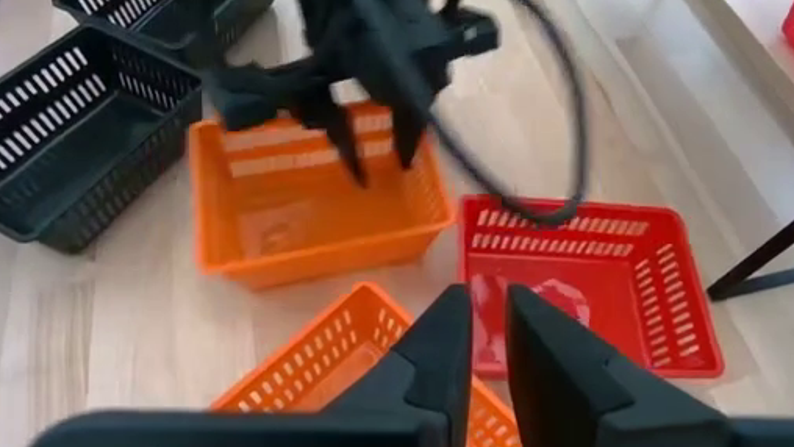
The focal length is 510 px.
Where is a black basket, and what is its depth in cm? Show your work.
Location: (66, 138)
Edges: (9, 74), (130, 203)
Apparent span = √((130 − 9)² + (203 − 74)²) = 177 px
Real span ≈ 11.8 cm
Depth = focal length × real span ÷ apparent span = 510 × 11.8 ÷ 177 = 34.0 cm
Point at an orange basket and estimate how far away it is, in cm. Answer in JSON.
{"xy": [294, 225], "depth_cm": 36.3}
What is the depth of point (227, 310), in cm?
32.5
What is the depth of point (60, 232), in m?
0.303
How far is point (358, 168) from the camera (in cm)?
34.1
